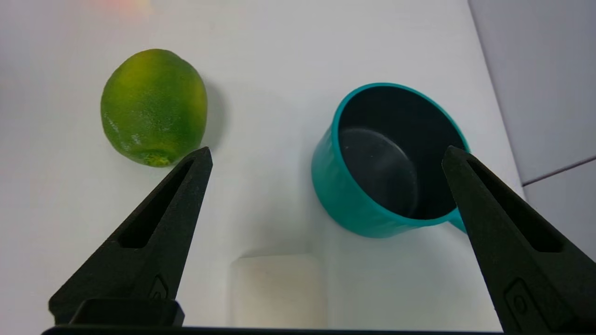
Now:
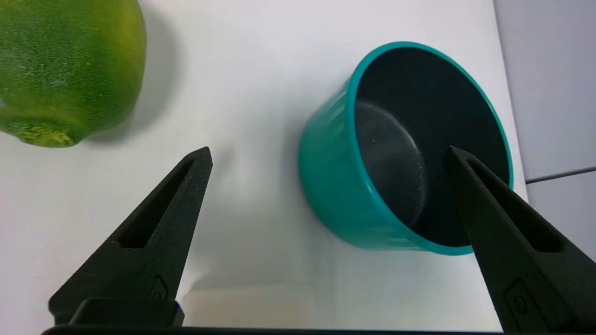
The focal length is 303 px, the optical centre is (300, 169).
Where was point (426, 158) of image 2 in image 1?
[418, 168]
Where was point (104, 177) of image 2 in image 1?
hidden
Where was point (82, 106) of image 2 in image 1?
[176, 141]
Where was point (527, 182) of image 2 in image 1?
[524, 184]
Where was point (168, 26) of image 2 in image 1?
[218, 91]
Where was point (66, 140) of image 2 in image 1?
[166, 162]
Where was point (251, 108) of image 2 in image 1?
[275, 139]
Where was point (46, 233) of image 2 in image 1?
hidden
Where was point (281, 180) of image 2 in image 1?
[299, 188]
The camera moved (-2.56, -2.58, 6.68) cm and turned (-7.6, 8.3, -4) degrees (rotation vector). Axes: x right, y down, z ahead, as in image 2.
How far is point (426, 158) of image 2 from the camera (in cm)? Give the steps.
Same point in image 1: (418, 168)
Lens distortion: small
Corrected for the turn = (418, 168) rotated by (7.6, -8.3, 4) degrees = (372, 135)
Shift in x = 372 − 426 = -54 px
Pixels from centre = 372 − 300 = 72 px
Depth = (focal length × move right − pixels from centre × move ahead) ÷ shift = (303 × (-2.56) − 72 × 6.68) ÷ (-54) = (-775.68 − 480.96) ÷ (-54) = -1256.64 ÷ (-54) = 23.3 cm
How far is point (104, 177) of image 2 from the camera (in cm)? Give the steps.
Same point in image 1: hidden, so can't triangulate
Estimated depth ≈ 14.3 cm
